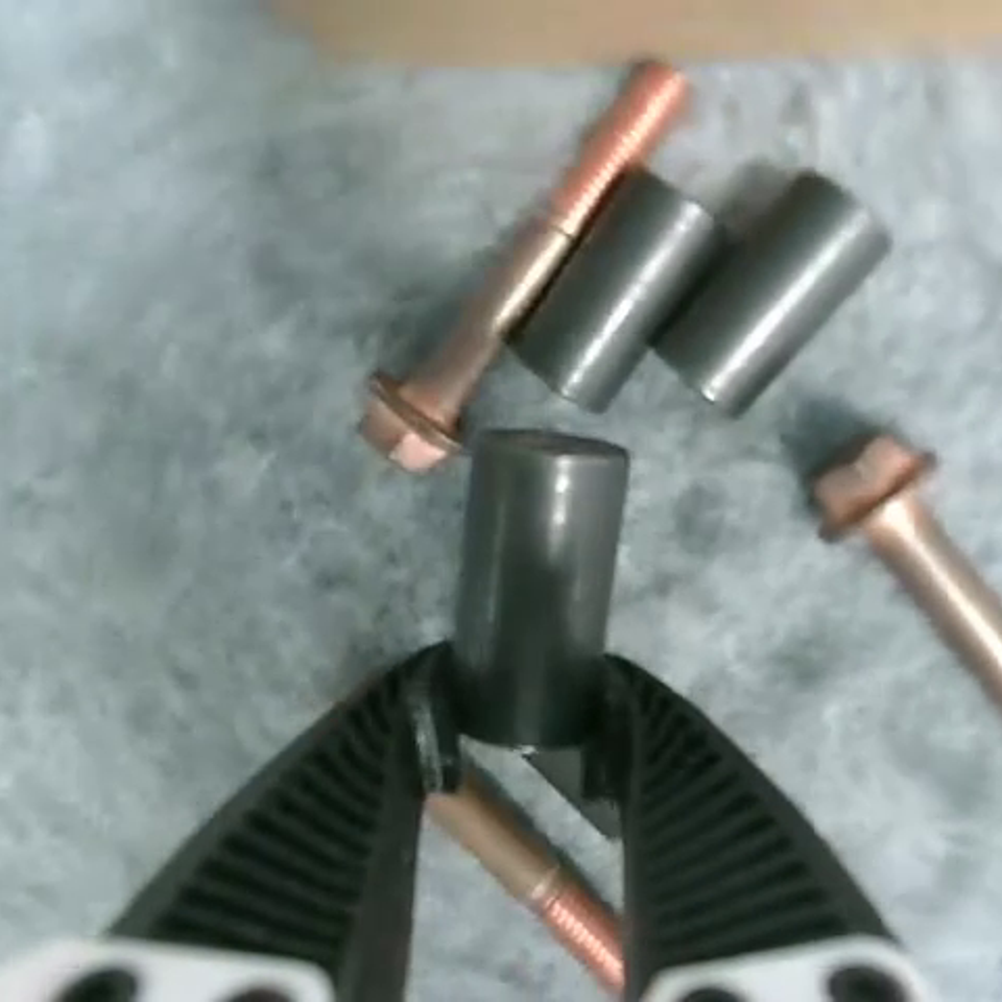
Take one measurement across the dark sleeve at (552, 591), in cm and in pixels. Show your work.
True size ≈ 1.9 cm
Edge pixels: (461, 582), (608, 598)
Size in the image = √((608 − 461)² + (598 − 582)²) = 148 px
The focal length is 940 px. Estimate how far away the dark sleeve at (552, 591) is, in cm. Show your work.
Depth = focal length × true size / size in the image = 940 × 1.9 / 148 = 12.1 cm
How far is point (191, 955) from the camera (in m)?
0.072
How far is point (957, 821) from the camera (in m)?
0.147
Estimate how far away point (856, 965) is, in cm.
7.6
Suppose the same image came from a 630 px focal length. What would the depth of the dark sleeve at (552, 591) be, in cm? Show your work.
Depth = focal length × true size / size in the image = 630 × 1.9 / 148 = 8.1 cm
